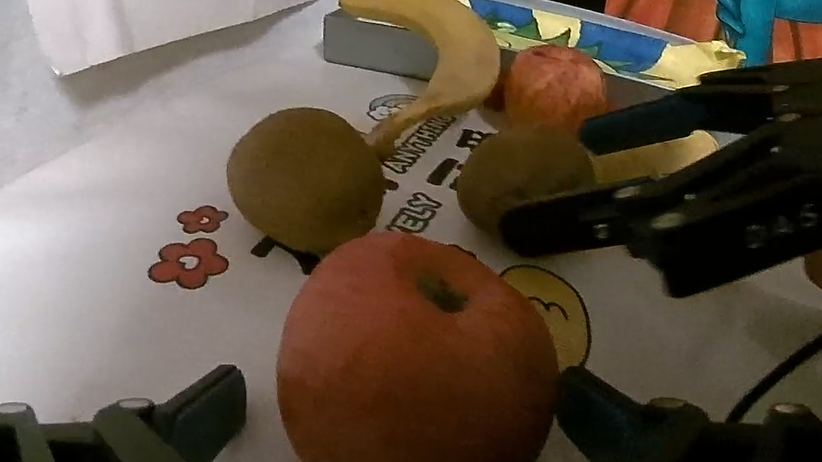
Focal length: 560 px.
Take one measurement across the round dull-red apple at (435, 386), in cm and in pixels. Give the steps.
True size ≈ 6.3 cm
Edges: (281, 343), (553, 419)
Apparent size = √((553 − 281)² + (419 − 343)²) = 282 px
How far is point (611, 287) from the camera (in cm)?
22.1
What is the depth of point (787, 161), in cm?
11.5
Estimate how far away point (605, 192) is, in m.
0.155
